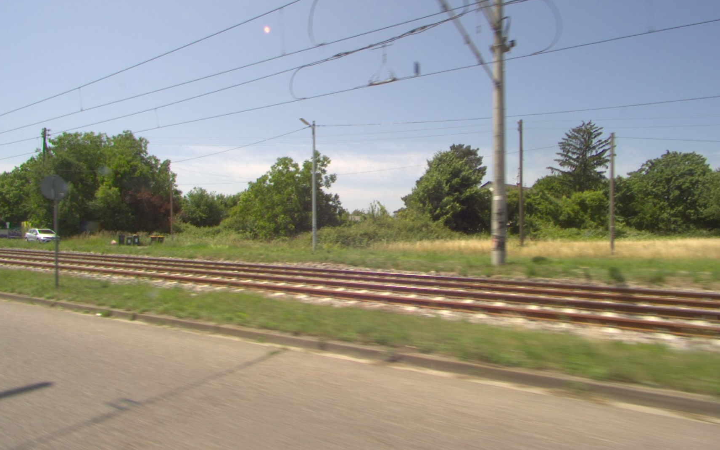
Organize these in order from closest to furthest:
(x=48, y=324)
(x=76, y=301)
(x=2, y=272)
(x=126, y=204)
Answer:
(x=48, y=324), (x=76, y=301), (x=2, y=272), (x=126, y=204)

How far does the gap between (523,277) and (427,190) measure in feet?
106

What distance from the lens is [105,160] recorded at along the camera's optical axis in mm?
50237

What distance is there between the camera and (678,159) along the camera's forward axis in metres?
77.9

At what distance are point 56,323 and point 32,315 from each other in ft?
3.98

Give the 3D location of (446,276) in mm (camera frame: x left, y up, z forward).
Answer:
(-2713, -1556, 12863)

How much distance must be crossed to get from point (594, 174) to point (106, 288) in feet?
272

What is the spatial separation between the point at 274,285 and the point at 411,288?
3771 millimetres

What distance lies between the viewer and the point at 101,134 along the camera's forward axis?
55.4 metres

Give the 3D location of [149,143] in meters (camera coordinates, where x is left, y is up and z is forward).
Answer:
(28.14, 10.49, 55.33)

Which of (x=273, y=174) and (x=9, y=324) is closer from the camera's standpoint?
(x=9, y=324)

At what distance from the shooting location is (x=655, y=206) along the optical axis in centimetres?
7466

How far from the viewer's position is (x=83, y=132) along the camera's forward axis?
1949 inches

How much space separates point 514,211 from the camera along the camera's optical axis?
159 feet

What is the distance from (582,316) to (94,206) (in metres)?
48.8

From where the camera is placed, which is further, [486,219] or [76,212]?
[486,219]

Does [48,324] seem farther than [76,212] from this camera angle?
No

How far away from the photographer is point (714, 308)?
7.98 m

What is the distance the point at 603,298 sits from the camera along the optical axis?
8.91 m

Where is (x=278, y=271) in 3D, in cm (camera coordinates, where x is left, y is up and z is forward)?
(267, -148, 1357)

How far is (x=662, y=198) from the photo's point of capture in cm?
7432

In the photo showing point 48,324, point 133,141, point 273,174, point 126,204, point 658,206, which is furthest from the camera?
point 658,206

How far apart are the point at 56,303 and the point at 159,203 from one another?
43.2m
